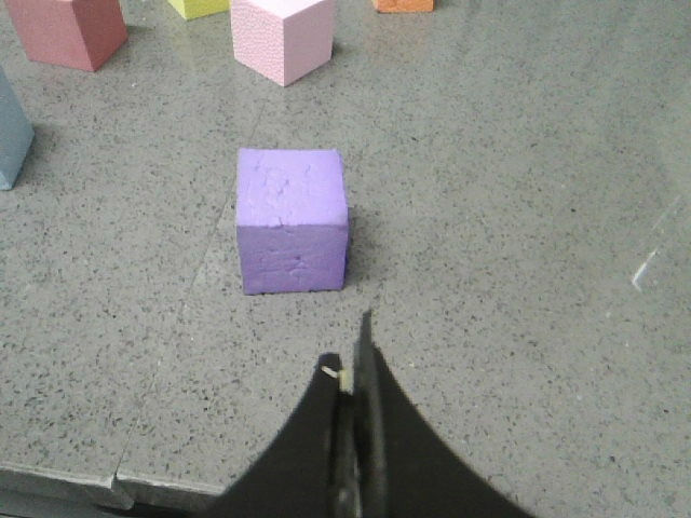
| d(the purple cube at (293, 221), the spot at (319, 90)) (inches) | 8 |
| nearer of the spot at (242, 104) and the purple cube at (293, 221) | purple cube at (293, 221) |
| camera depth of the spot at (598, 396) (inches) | 11 |
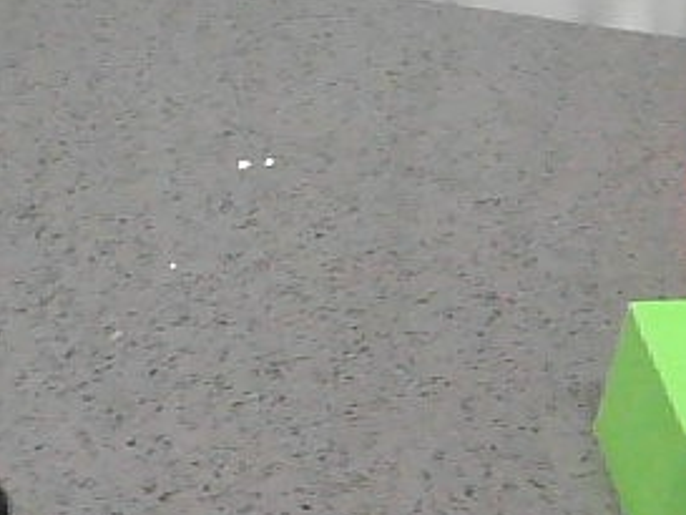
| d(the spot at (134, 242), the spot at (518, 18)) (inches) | 11 |
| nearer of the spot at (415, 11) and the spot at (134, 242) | spot at (134, 242) |
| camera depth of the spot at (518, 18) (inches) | 27 |
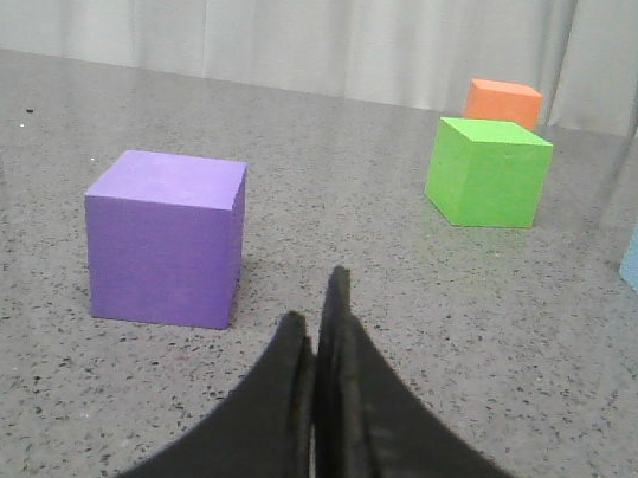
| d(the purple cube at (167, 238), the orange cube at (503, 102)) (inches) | 17 |
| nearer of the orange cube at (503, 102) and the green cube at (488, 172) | green cube |
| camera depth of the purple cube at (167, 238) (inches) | 10 |
